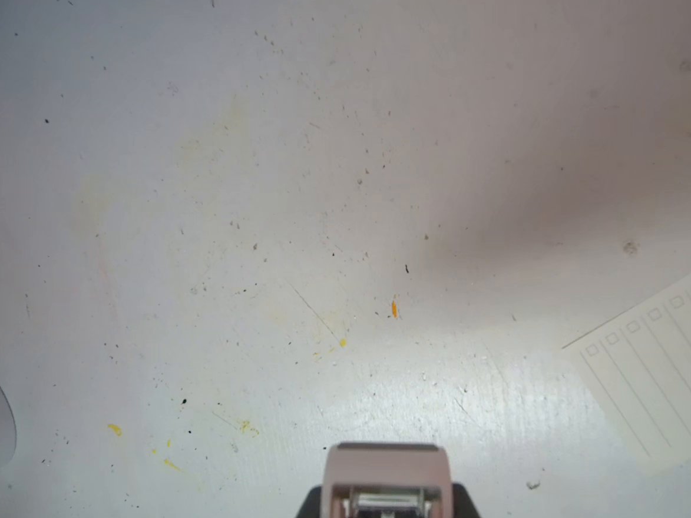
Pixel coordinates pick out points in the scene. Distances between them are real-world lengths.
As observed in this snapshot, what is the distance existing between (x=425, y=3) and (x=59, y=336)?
33.8cm

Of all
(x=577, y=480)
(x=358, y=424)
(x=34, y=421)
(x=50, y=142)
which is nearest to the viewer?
(x=577, y=480)

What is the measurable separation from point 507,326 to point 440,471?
0.140 meters

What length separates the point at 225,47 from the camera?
243 millimetres

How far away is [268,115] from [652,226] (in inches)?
8.00

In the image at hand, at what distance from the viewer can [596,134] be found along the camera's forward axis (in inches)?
6.67

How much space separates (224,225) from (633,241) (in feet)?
0.735

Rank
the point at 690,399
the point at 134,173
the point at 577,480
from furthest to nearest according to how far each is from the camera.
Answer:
the point at 134,173 → the point at 577,480 → the point at 690,399

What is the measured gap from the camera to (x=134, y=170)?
0.921 feet

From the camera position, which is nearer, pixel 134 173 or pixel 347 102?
pixel 347 102

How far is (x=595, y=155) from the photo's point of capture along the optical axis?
170mm

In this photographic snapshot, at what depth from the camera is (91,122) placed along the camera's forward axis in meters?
0.291

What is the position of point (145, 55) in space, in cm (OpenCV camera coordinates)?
(-12.0, -11.6, 26.7)

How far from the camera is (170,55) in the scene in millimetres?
259

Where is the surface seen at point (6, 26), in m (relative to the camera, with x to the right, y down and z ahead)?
(-0.232, -0.149, 0.313)

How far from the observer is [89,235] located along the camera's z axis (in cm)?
30.4

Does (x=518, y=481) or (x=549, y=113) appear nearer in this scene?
(x=549, y=113)

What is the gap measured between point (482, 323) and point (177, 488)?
0.830 ft

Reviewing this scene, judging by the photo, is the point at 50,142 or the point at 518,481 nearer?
the point at 518,481

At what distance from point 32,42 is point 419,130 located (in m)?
0.279

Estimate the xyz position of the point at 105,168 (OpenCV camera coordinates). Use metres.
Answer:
(-0.159, -0.056, 0.291)

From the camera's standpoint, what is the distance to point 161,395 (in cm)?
29.5

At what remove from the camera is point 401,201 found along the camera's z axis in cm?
20.9
